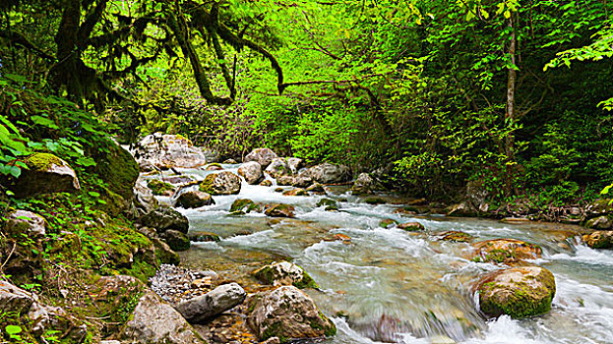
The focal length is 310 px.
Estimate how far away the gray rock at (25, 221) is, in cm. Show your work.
Edge pixels: (5, 222), (46, 224)
Physical size: about 28.1 cm
Apparent size = sqrt((46 - 5)^2 + (224 - 222)^2) = 41 px
Depth = focal length * physical size / apparent size = 310 * 28.1 / 41 = 212.5 cm
